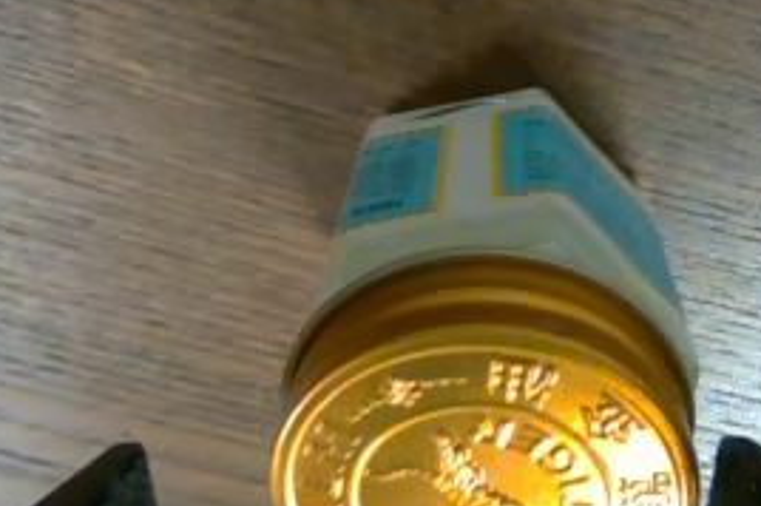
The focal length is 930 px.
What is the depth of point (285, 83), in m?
0.121
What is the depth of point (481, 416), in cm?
7.7
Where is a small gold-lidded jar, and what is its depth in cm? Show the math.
Location: (484, 456)
Edges: (290, 407), (697, 471)
Apparent size = √((697 − 290)² + (471 − 407)²) = 412 px
Real size ≈ 3.5 cm
Depth = focal length × real size ÷ apparent size = 930 × 3.5 ÷ 412 = 7.9 cm
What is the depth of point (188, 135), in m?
0.125
